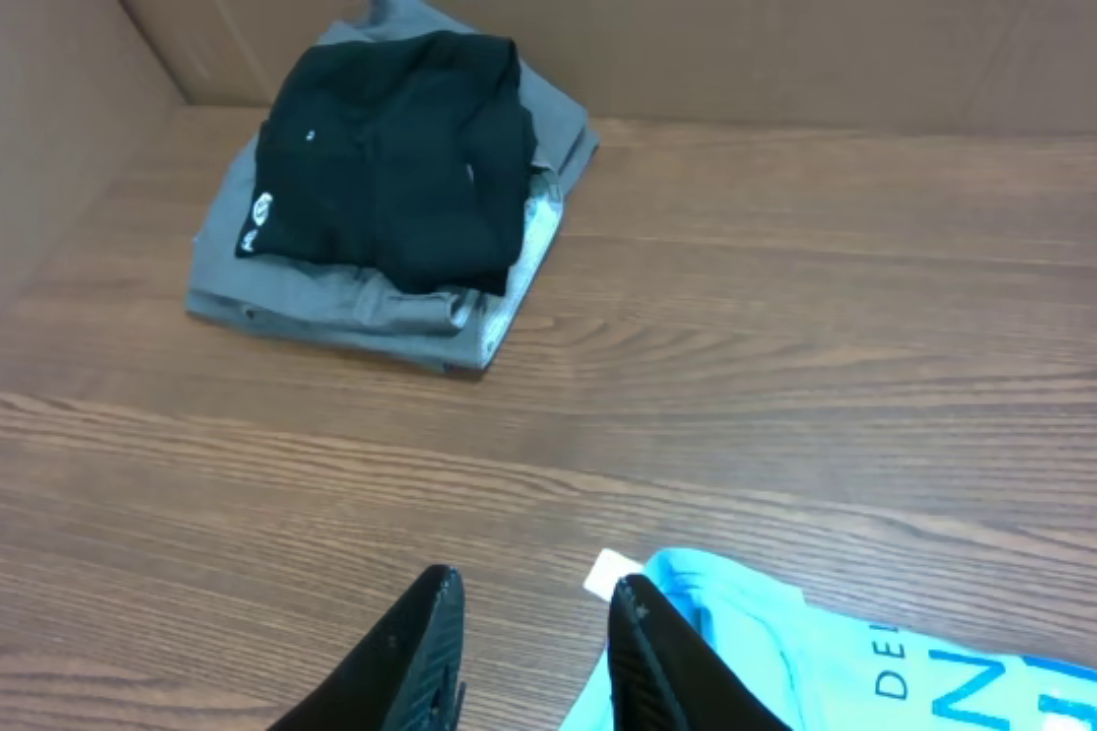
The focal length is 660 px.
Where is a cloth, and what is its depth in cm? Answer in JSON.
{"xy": [397, 139], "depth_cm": 45.7}
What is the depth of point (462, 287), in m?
0.46
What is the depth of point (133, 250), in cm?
58.4
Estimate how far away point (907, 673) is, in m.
0.32
